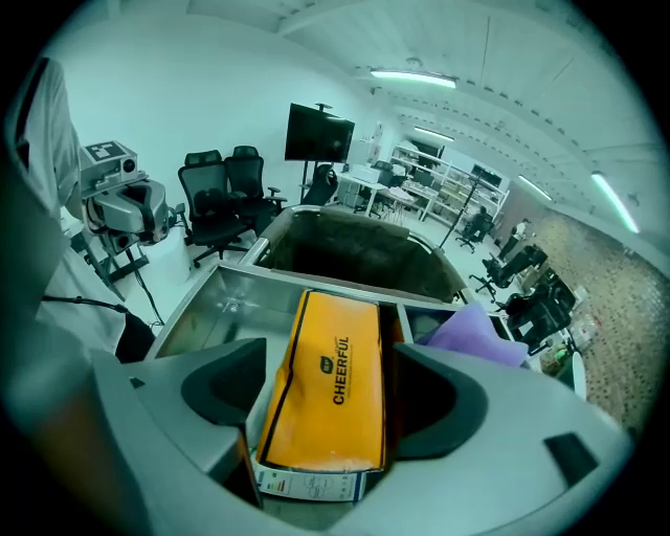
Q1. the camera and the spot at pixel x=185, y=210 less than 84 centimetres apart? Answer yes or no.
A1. No.

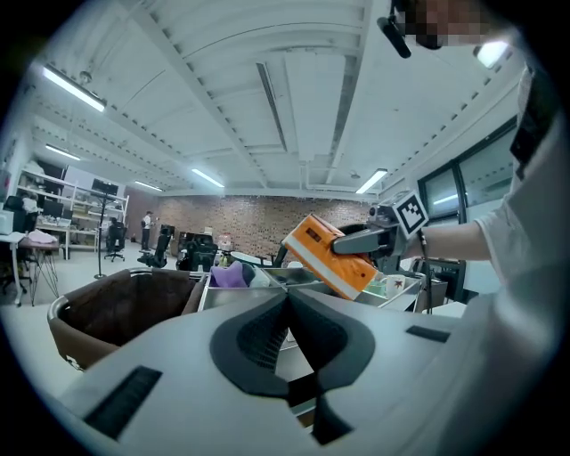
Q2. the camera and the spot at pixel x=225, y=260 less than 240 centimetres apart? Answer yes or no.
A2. No.

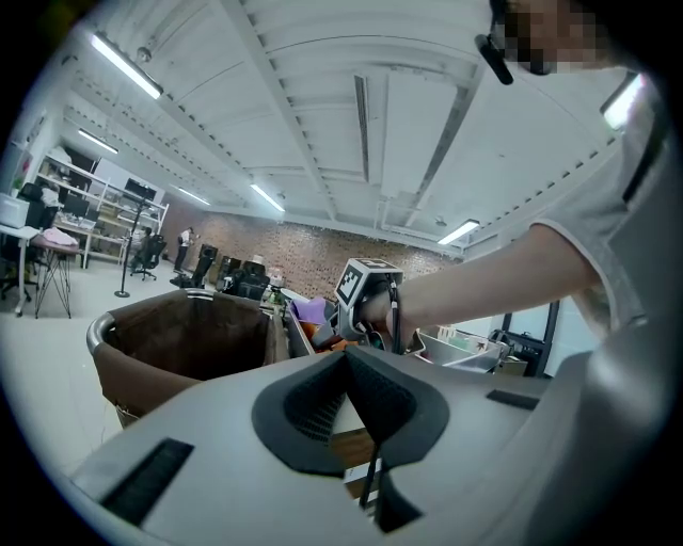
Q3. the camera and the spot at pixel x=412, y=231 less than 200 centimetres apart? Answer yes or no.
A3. No.

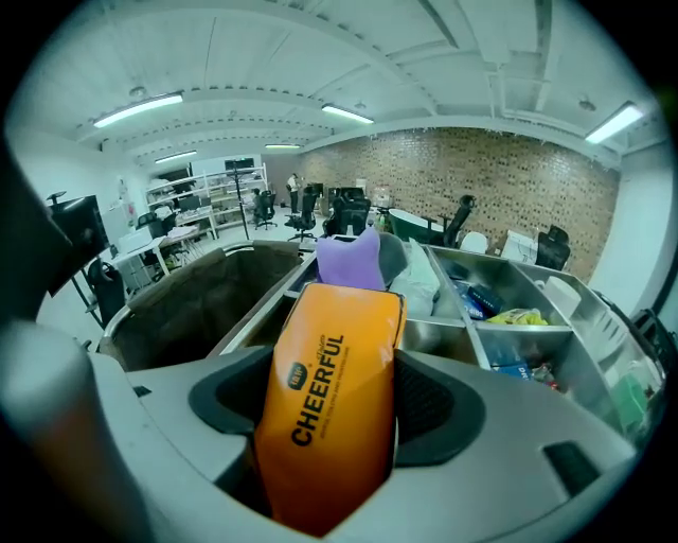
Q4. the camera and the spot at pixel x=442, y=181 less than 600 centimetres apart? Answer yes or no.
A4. Yes.

